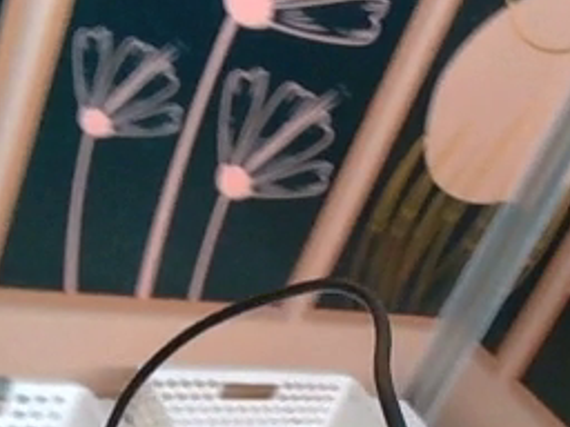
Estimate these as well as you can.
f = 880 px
Query: Please verify whether the lens is less than 60 centimetres from the spot at (453,296). Answer yes or no.
Result: No.
Query: Please verify whether the lens is less than 40 centimetres from the spot at (473,58). Answer yes or no.
Result: No.
Query: Please verify whether the lens is less than 50 centimetres from the spot at (61,67). Answer yes or no.
Result: No.
Query: Please verify whether the lens is less than 60 centimetres from the spot at (453,105). Answer yes or no.
Result: No.
Query: Please verify whether the lens is less than 37 centimetres from the spot at (332,159). Answer yes or no.
Result: No.
